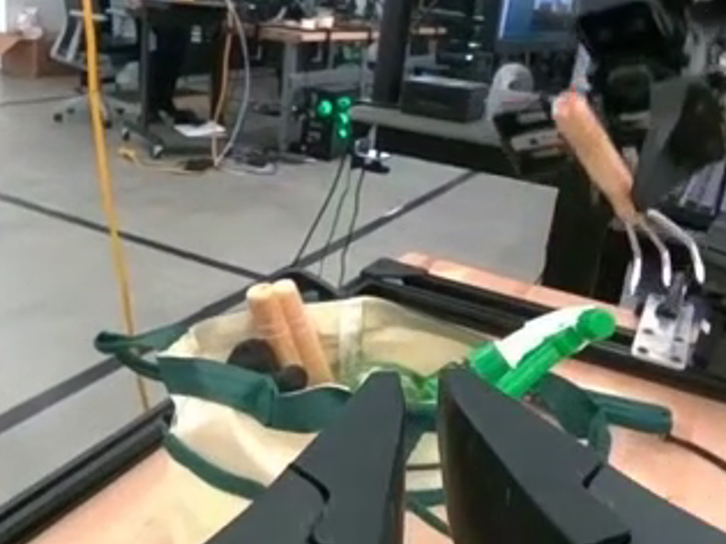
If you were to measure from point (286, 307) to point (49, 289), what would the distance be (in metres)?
2.464

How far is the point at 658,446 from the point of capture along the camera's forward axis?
0.614 m

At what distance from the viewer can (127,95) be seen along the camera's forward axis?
5.011 metres

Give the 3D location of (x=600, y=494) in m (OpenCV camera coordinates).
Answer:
(0.021, 0.020, 0.068)

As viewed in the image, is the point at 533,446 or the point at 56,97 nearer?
the point at 533,446

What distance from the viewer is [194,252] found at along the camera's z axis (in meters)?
3.150

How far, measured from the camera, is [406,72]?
1181mm

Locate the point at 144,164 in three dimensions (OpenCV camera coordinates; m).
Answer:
(-1.278, -0.625, 4.303)

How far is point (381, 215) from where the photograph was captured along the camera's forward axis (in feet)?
12.432

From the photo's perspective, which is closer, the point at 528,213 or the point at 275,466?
the point at 275,466

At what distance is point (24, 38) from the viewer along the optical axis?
5670mm

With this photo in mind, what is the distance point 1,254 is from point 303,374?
112.14 inches

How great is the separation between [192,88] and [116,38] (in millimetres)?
722

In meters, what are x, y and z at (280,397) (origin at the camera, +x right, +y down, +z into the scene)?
(-0.039, 0.058, 0.345)

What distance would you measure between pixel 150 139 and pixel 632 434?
423.0 cm

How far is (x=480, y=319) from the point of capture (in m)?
0.787

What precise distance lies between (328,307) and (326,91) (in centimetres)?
458.9

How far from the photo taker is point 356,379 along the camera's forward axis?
425 millimetres

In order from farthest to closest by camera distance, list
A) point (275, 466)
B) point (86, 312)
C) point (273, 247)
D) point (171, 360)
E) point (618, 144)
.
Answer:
point (273, 247) > point (86, 312) > point (618, 144) > point (171, 360) > point (275, 466)

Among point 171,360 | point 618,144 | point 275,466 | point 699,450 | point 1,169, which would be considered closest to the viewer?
point 275,466

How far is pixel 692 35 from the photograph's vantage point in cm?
45.2

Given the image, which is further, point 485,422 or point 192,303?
point 192,303

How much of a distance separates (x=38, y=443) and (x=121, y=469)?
1524 millimetres
